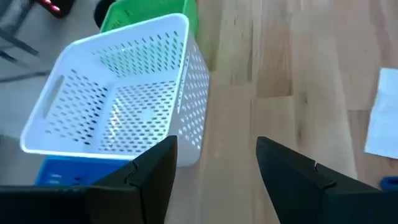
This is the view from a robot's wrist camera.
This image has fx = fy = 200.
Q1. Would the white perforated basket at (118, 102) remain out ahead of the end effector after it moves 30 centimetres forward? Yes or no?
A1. No.

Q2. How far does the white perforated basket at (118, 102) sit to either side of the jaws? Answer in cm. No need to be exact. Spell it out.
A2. Fourteen centimetres left.

